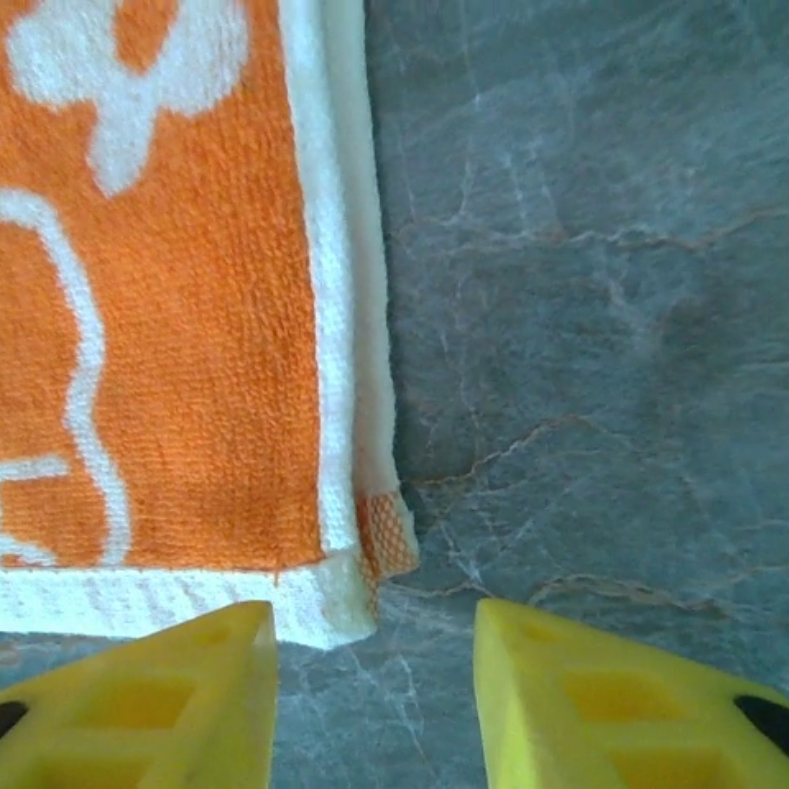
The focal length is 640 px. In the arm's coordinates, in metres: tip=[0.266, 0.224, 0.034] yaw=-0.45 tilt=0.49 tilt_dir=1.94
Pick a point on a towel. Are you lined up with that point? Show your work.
Towel: at (120, 411)
Where the gripper would land: (414, 580)
Error right in the image ≈ -0.055 m
Error up in the image ≈ 0.028 m
Image right, in the arm's axes = (cos(yaw), sin(yaw)) = (cos(-0.45), sin(-0.45)) = (0.900, -0.435)
Image up, in the arm's axes = (-sin(yaw), cos(yaw)) = (0.435, 0.900)
Move = error right × image right + error up × image up = -0.055 × (0.900, -0.435) + 0.028 × (0.435, 0.900) = (-0.037, 0.049) m
Target = tip + move = (0.266, 0.224) + (-0.037, 0.049) = (0.229, 0.273) m
Length of the move = √((-0.037)² + 0.049²) = 0.061 m
Lined up (within 0.02 m)? 0.061 ≥ 0.02, so no
